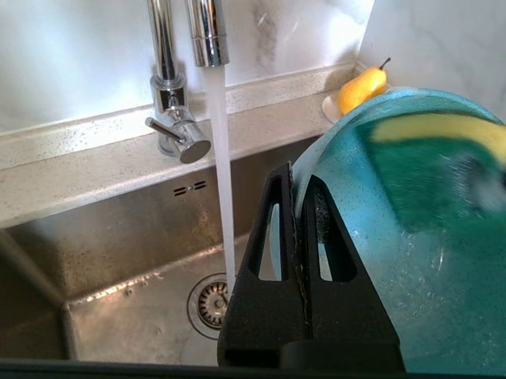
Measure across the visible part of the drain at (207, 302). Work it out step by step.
Actual size ≈ 9.9 cm
Edges: (207, 276), (207, 337)
Size in pixels = 337 - 276 = 61 px
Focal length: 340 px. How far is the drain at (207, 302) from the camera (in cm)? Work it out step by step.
Depth = focal length × actual size / size in pixels = 340 × 9.9 / 61 = 55.2 cm
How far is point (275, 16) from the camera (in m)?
0.501
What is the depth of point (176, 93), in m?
0.435
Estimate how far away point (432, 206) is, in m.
0.162
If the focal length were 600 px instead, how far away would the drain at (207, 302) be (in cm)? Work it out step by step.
Depth = focal length × actual size / size in pixels = 600 × 9.9 / 61 = 97.4 cm
